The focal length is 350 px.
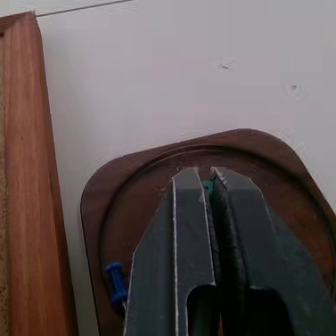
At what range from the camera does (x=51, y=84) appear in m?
0.183

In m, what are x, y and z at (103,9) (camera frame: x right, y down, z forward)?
(-0.042, -0.104, 0.224)

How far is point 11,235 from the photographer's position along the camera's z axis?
0.407 ft

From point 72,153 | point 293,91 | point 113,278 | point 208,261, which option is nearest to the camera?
point 208,261

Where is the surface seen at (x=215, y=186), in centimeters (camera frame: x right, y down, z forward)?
(1.1, 0.4, 8.5)

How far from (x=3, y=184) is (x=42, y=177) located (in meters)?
0.017

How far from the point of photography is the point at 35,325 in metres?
0.107

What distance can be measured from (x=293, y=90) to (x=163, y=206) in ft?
0.443

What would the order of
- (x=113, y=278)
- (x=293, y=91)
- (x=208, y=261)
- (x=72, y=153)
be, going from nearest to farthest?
1. (x=208, y=261)
2. (x=113, y=278)
3. (x=72, y=153)
4. (x=293, y=91)

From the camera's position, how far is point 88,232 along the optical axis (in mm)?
126

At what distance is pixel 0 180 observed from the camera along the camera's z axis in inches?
5.53

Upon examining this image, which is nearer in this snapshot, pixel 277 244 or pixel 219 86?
pixel 277 244

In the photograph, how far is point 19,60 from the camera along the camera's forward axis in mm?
179

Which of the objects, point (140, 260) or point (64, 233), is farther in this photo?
point (64, 233)

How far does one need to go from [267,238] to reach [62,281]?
0.077m

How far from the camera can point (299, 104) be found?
179 millimetres

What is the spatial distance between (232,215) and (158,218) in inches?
0.59

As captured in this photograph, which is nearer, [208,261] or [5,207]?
[208,261]

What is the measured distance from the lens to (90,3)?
0.750 feet

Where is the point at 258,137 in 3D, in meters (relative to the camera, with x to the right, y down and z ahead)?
(0.039, -0.013, 0.153)

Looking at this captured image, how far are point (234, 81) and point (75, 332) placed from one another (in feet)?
0.460

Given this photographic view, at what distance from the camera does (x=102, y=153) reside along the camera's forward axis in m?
0.157

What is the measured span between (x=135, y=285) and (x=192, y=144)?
0.094 m
